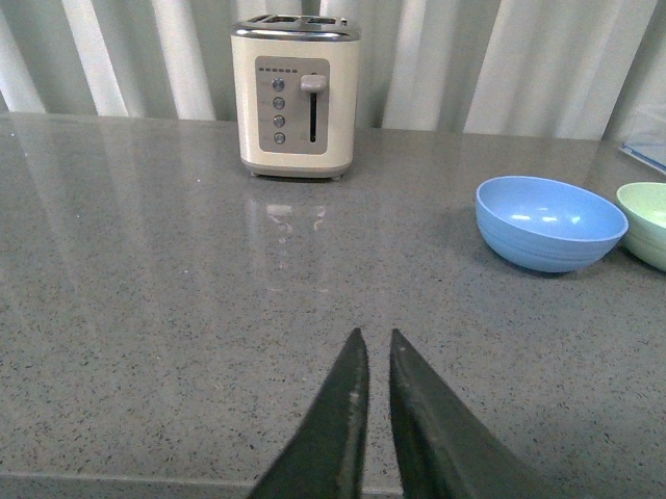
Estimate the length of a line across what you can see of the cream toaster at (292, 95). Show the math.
Actual size ≈ 14.0 cm
Endpoints: (237, 94), (355, 98)
Apparent size = √((355 − 237)² + (98 − 94)²) = 118 px
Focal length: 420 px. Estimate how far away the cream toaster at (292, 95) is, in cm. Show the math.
Depth = focal length × actual size / apparent size = 420 × 14.0 / 118 = 49.8 cm
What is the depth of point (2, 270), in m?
0.365
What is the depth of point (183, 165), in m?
0.597
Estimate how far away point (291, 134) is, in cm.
49.9
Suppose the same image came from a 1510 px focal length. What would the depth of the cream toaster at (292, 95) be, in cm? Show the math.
Depth = focal length × actual size / apparent size = 1510 × 14.0 / 118 = 179.2 cm
